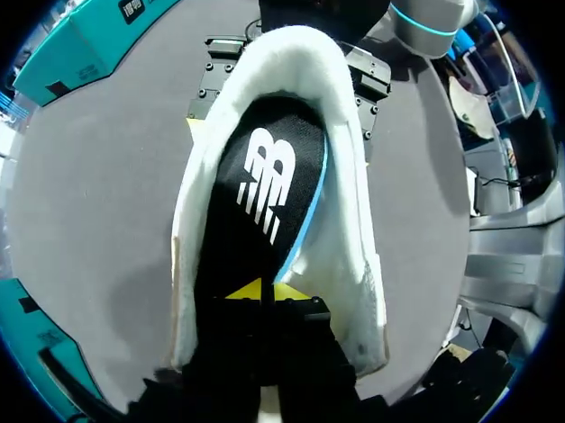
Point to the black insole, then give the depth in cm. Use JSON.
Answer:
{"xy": [266, 184], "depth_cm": 9.4}

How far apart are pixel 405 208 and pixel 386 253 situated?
0.058 meters

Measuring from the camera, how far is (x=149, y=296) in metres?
0.132

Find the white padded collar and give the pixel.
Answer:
(346,221)

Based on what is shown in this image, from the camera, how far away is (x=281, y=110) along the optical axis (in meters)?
0.086

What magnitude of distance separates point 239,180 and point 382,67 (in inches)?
4.79

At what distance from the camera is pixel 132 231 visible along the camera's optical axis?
134 millimetres

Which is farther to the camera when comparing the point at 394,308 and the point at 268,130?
the point at 394,308

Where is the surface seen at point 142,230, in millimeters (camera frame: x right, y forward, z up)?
(-124, 137, -17)

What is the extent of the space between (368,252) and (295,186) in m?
0.047

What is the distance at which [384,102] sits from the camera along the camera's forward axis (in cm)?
19.4

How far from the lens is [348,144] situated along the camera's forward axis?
0.073m

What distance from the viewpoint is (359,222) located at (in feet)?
0.240

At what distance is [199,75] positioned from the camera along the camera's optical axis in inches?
6.12

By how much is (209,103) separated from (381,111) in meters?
0.201

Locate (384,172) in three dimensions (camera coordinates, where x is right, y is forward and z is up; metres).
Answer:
(0.110, 0.182, 0.042)

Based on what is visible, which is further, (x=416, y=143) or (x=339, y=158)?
(x=416, y=143)

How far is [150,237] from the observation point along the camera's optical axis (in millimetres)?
138

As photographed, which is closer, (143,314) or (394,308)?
(143,314)
